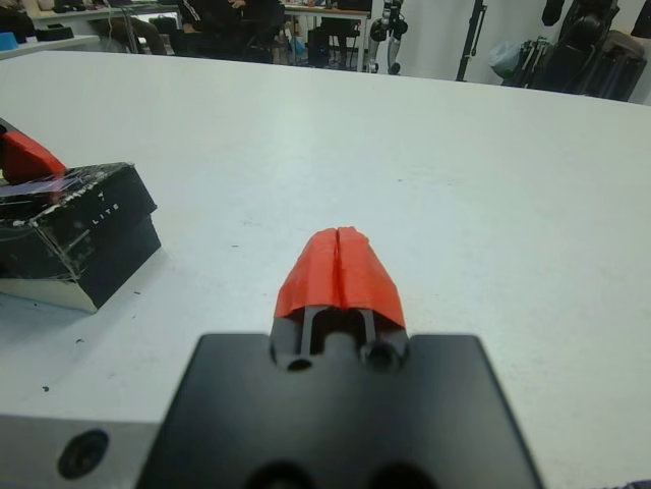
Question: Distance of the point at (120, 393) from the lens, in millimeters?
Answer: I'd estimate 101 millimeters.

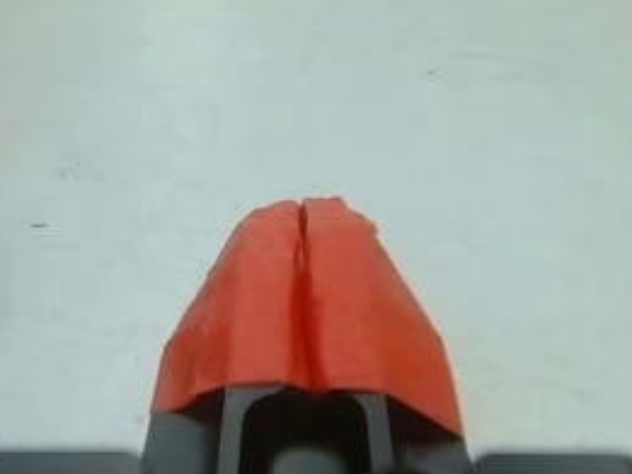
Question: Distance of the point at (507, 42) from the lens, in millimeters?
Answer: I'd estimate 274 millimeters.

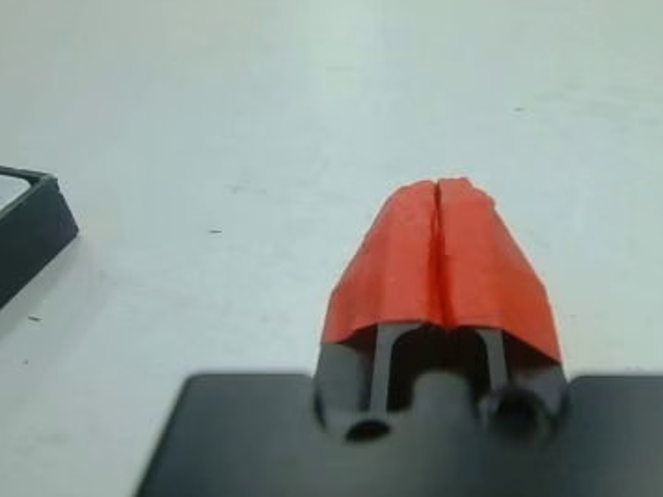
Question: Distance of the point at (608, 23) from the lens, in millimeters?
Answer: I'd estimate 321 millimeters.

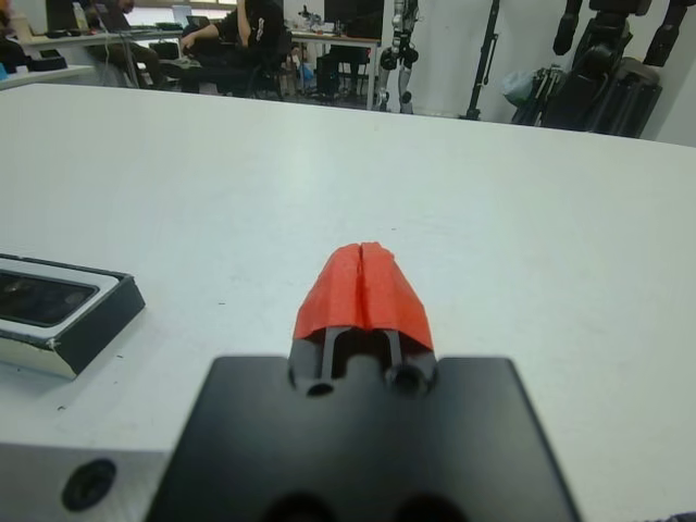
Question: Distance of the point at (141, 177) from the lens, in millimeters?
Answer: I'd estimate 302 millimeters.

